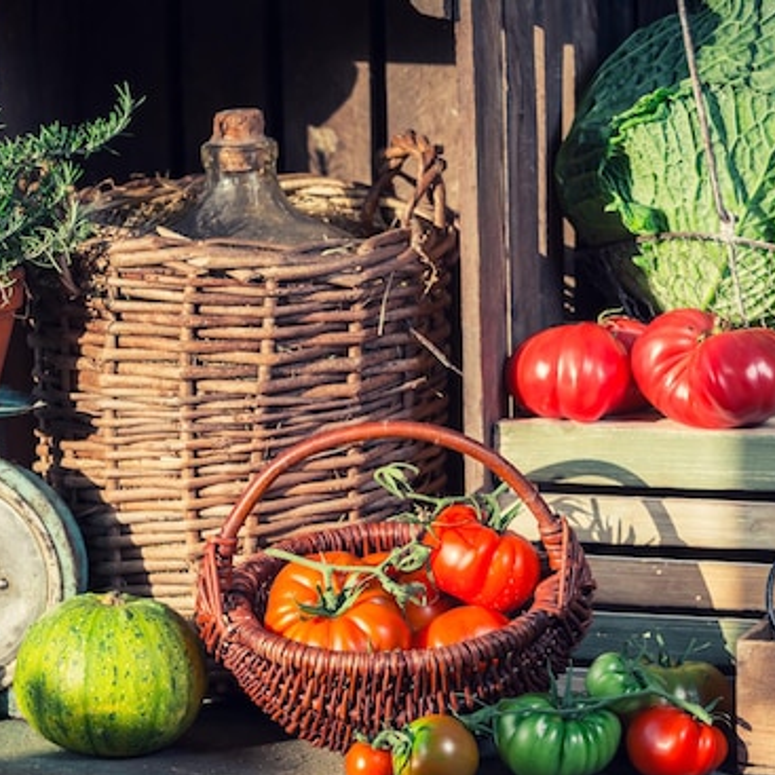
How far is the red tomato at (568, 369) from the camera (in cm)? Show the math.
Opposite edges: (506, 369), (631, 369)
Real size ≈ 28.3 cm
Apparent size = 631 − 506 = 125 px
Focal length ≈ 2140 px
Distance from the camera = focal length × real size ÷ apparent size = 2140 × 28.3 ÷ 125 = 484.5 cm
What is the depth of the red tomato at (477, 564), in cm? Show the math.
Opposite edges: (429, 569), (541, 569)
Real size ≈ 23.0 cm
Apparent size = 541 − 429 = 112 px
Distance from the camera = focal length × real size ÷ apparent size = 2140 × 23.0 ÷ 112 = 439.5 cm
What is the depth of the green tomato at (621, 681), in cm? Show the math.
Opposite edges: (594, 658), (651, 703)
Real size ≈ 14.6 cm
Apparent size = √((651 − 594)² + (703 − 658)²) = 73 px
Distance from the camera = focal length × real size ÷ apparent size = 2140 × 14.6 ÷ 73 = 428.0 cm
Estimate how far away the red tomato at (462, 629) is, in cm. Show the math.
Opposite edges: (417, 644), (505, 616)
Real size ≈ 18.6 cm
Apparent size = √((505 − 417)² + (644 − 616)²) = 92 px
Distance from the camera = focal length × real size ÷ apparent size = 2140 × 18.6 ÷ 92 = 432.7 cm
